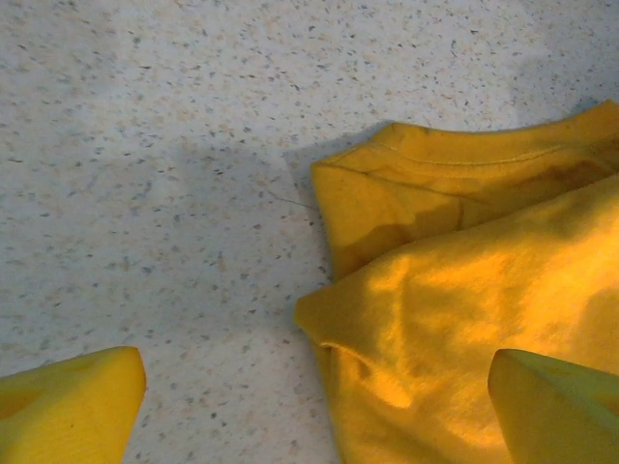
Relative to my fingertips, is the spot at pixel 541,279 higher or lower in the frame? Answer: higher
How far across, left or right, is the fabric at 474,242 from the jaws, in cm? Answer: 6.6 centimeters right
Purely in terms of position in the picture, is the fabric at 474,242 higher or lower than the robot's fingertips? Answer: higher
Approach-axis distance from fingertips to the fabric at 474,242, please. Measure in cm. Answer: 7.2 centimeters
